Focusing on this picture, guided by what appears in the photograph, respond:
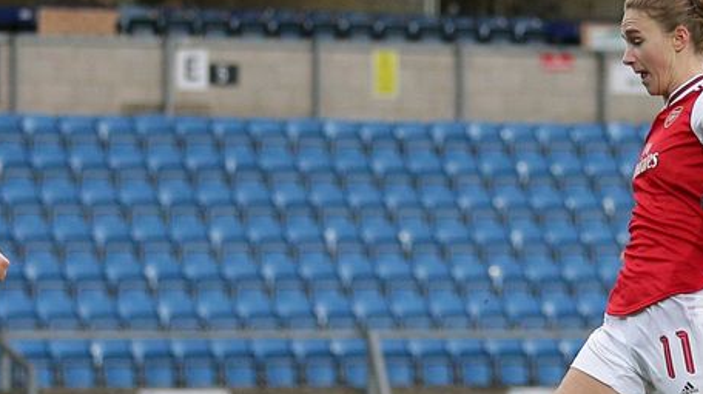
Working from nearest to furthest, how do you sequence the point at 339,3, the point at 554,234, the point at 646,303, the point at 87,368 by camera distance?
1. the point at 646,303
2. the point at 87,368
3. the point at 554,234
4. the point at 339,3

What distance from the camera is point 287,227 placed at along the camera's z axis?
188 feet

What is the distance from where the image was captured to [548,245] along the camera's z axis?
58800 millimetres

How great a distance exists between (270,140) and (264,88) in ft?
10.6

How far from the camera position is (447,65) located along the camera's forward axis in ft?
218

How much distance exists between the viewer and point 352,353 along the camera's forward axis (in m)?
51.8

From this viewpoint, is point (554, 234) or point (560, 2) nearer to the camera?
point (554, 234)

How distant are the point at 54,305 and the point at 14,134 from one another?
297 inches

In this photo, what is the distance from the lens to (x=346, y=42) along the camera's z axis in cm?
6601

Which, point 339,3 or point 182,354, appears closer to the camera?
point 182,354

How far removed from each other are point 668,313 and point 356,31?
51.2m

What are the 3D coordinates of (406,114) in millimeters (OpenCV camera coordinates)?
(688, -1037, 65969)

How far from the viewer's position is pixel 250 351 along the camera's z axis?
51619mm

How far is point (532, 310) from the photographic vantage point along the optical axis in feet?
183

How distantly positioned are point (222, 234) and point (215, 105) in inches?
334

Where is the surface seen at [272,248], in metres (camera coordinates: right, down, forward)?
(-0.85, 0.55, 56.06)

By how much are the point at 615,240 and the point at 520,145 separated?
15.1ft

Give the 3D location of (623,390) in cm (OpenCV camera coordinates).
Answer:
(84, 60, 1627)

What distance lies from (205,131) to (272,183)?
2277 mm

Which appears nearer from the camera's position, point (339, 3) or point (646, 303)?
point (646, 303)

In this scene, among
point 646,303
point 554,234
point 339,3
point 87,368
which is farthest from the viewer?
point 339,3

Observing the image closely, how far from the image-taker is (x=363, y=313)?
2123 inches

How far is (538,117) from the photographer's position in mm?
67096
